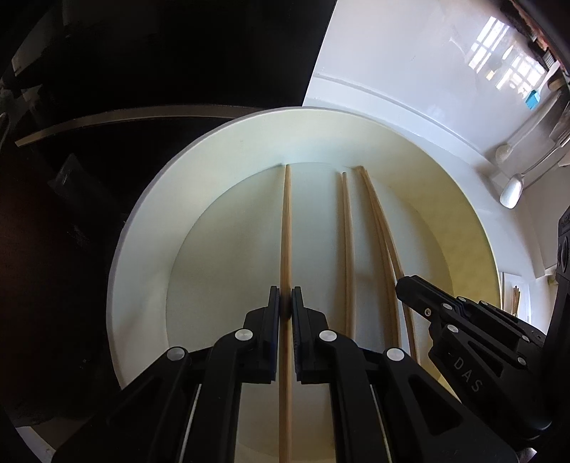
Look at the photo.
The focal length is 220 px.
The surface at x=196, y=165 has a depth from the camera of 0.120 metres.
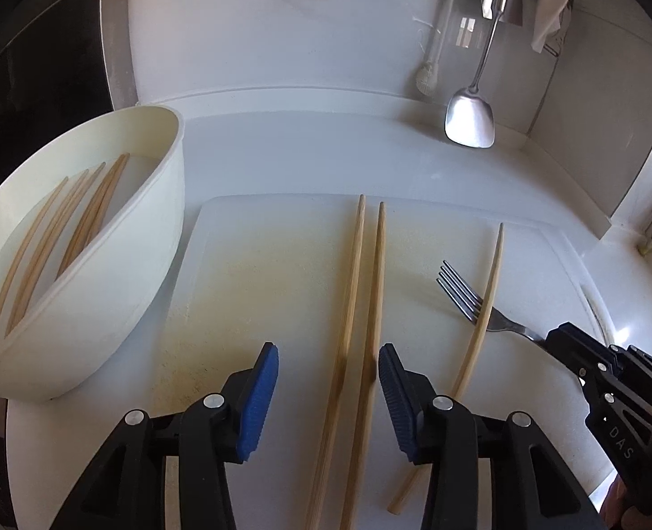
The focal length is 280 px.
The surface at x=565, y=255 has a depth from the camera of 0.216 metres.
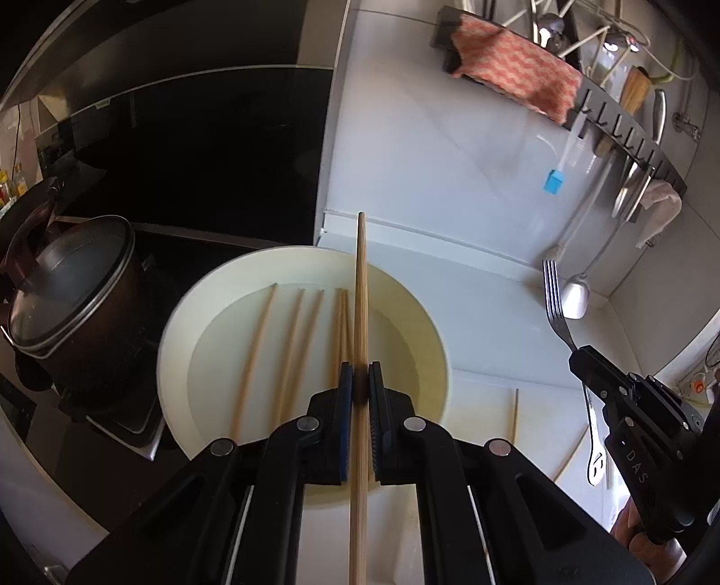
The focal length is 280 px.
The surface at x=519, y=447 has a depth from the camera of 0.270 metres.
